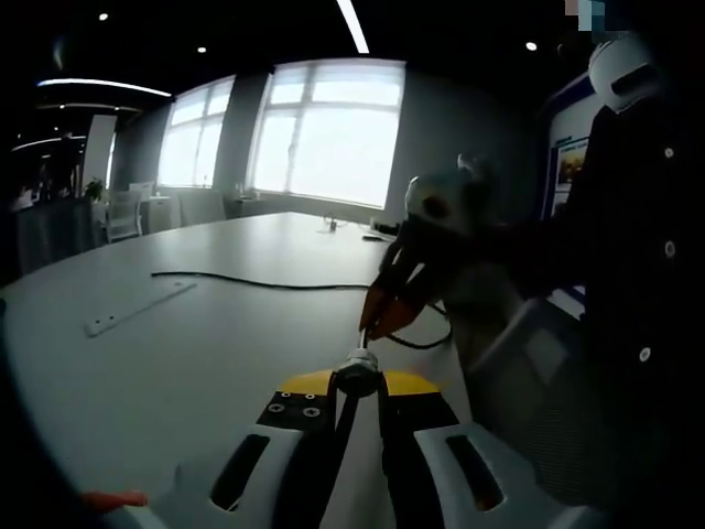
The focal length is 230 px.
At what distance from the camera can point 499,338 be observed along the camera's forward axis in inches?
11.75

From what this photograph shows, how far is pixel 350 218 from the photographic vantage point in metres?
2.383

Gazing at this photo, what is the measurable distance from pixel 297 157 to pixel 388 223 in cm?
129.9

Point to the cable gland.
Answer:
(355, 369)

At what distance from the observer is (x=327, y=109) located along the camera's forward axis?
219.4cm

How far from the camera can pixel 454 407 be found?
0.255 m

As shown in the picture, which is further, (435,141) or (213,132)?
(213,132)

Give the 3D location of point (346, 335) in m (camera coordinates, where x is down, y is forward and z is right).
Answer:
(0.119, 0.397, -0.018)

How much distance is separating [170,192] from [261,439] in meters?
4.654

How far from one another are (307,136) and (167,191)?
9.684 feet

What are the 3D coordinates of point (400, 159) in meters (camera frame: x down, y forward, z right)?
(-1.064, 2.095, 0.431)

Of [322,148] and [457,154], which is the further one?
[322,148]

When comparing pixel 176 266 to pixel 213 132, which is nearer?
pixel 176 266

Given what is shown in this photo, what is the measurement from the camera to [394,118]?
2.052m

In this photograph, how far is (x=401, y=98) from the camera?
6.424 ft

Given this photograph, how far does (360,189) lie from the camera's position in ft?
7.659

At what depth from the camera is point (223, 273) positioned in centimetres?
53.5

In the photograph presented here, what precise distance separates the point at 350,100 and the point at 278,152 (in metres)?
1.057
